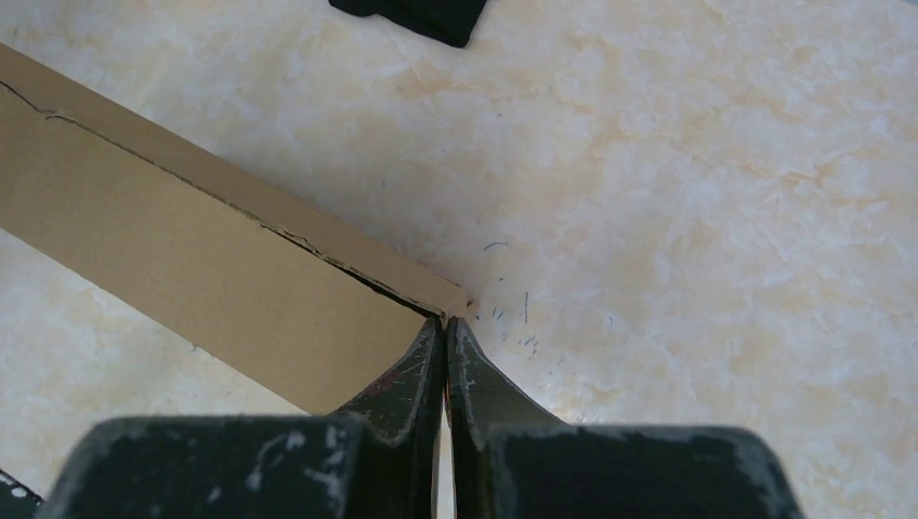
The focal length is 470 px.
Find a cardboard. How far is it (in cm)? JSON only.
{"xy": [265, 281], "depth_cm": 18.8}
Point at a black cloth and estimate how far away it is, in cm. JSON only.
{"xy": [454, 24], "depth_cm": 38.4}
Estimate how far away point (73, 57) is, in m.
0.413
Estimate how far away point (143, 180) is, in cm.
19.2
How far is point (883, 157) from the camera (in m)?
0.364
